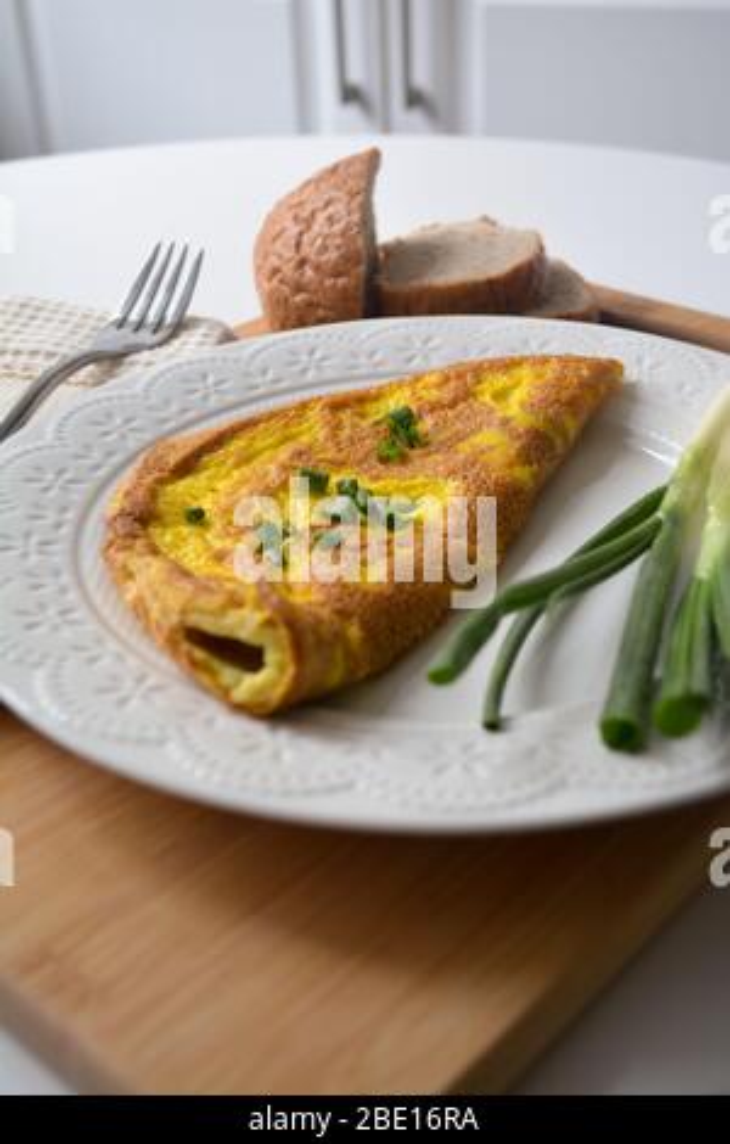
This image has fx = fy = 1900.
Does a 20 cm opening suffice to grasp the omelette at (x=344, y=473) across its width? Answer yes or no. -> yes
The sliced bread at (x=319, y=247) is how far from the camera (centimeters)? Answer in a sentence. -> The z-distance from the camera to the sliced bread at (x=319, y=247) is 83.9 cm.
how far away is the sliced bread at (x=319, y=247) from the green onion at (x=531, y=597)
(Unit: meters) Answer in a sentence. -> The estimated distance from the sliced bread at (x=319, y=247) to the green onion at (x=531, y=597) is 0.315 m.
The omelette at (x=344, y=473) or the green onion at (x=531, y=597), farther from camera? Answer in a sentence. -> Of the omelette at (x=344, y=473) and the green onion at (x=531, y=597), the more distant from the viewpoint is the omelette.
